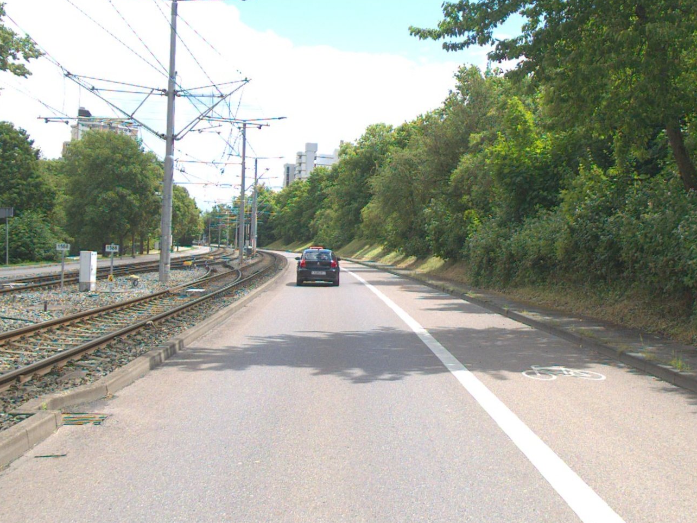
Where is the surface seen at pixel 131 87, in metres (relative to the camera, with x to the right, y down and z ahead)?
(-8.45, -6.46, 34.26)

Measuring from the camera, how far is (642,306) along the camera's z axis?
16.9 meters

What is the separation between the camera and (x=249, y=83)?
114ft

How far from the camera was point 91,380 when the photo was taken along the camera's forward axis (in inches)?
369

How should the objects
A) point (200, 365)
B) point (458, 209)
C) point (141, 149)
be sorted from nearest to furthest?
point (200, 365), point (458, 209), point (141, 149)

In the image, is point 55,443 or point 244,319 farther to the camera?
point 244,319

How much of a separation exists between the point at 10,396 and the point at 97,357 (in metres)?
3.16

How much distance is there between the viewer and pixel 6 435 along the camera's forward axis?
255 inches

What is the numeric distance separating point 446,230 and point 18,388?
35.6 m

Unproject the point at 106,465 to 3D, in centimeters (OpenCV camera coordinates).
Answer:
(-168, 135, 618)

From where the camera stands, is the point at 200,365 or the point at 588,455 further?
the point at 200,365

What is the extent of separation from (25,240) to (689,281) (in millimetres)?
46946

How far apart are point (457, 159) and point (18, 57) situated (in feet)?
65.2

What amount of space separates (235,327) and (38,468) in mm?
10397

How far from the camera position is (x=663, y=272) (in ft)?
50.2

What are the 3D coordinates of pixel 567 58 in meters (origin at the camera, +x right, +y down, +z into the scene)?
(4.18, -3.68, 16.55)

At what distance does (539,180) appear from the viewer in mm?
29720

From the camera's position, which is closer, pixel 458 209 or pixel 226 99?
pixel 226 99

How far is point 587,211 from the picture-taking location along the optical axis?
1992 centimetres

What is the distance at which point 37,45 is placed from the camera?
38.7 metres

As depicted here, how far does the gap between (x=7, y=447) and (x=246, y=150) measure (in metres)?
63.4

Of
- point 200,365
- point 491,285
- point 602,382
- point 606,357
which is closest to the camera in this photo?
point 602,382

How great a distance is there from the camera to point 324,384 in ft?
32.6
